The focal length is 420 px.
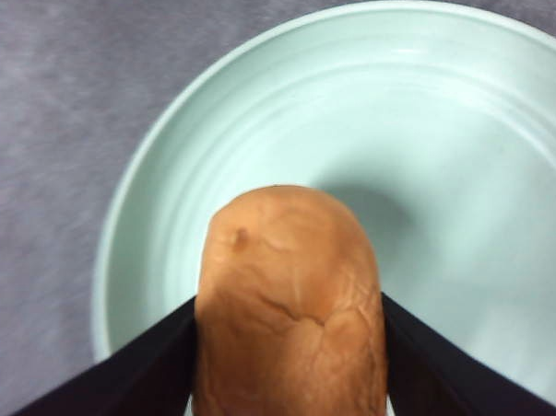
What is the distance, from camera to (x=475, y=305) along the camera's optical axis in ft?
0.47

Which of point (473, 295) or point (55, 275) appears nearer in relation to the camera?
point (473, 295)

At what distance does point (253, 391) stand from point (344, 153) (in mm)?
98

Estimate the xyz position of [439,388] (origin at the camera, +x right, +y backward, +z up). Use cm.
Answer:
(3.1, -8.0, -3.5)

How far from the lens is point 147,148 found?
0.16m

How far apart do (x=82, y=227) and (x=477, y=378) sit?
0.17 meters

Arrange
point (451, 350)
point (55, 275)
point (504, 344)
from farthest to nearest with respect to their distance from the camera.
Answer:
point (55, 275) > point (504, 344) > point (451, 350)

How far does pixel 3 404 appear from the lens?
0.19m

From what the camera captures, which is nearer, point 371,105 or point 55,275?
point 371,105

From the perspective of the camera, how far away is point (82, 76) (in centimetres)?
19.8

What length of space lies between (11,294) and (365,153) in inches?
6.69

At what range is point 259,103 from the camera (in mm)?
162

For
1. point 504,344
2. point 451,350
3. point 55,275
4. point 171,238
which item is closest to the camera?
point 451,350

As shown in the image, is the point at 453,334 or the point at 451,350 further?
the point at 453,334

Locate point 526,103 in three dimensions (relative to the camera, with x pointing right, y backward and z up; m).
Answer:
(0.084, -0.141, 0.036)

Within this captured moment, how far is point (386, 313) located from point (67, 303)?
0.475 ft

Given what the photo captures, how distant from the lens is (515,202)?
0.472 ft

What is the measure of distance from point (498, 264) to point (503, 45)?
2.93 inches

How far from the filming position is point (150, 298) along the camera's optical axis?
0.16 meters

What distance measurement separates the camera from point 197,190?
0.17 meters

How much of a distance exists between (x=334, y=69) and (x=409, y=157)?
0.04 m

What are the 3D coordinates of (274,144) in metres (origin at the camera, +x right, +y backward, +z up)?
(-0.001, -0.165, 0.025)

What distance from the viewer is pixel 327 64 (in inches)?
6.17
